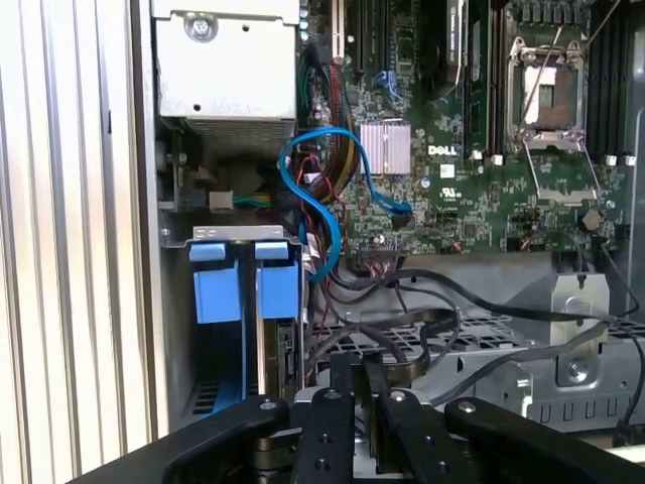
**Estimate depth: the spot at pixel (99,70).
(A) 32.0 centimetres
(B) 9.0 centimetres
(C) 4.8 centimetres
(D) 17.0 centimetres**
(A) 32.0 centimetres

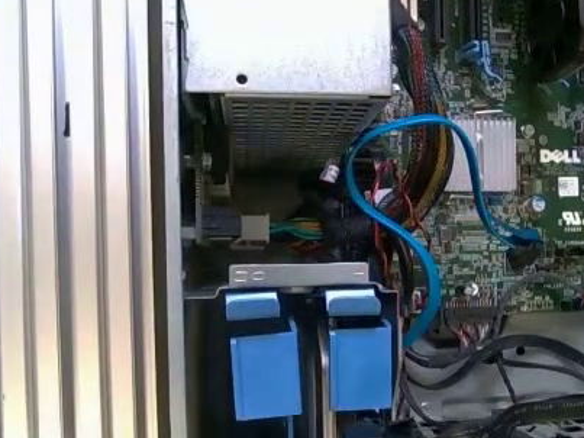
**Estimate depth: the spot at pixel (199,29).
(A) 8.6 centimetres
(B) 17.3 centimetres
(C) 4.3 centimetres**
(B) 17.3 centimetres

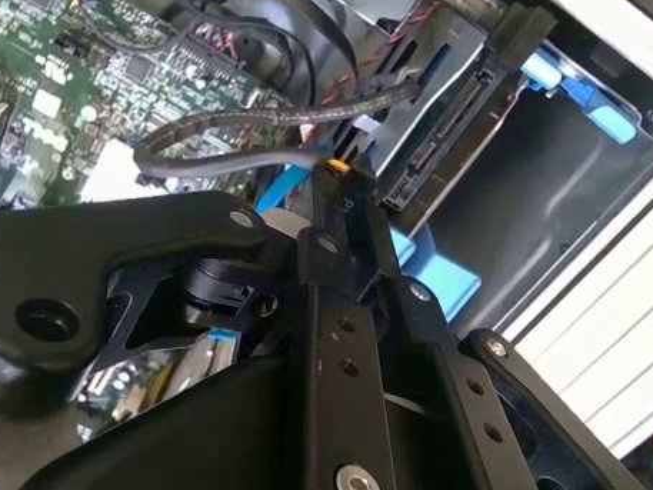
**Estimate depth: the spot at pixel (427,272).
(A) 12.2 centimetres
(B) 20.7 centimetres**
(B) 20.7 centimetres

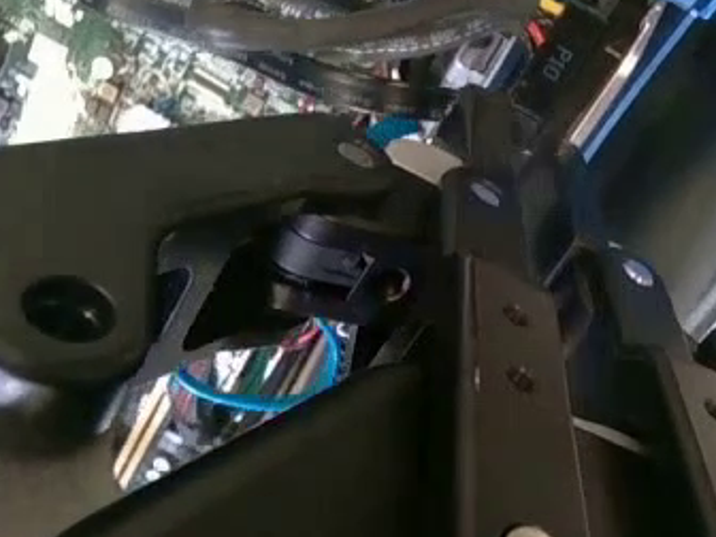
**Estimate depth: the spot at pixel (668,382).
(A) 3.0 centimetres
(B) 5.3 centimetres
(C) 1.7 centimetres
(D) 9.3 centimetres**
(D) 9.3 centimetres

